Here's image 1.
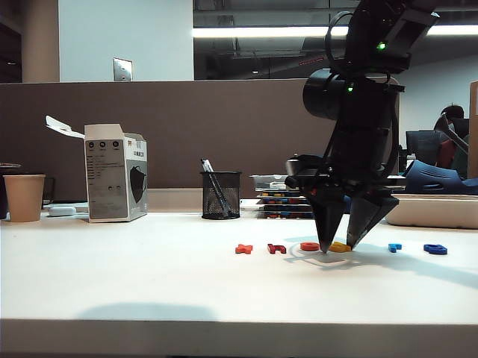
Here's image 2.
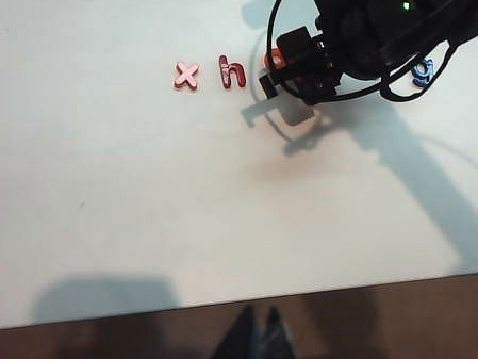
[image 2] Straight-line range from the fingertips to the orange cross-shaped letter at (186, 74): 362 mm.
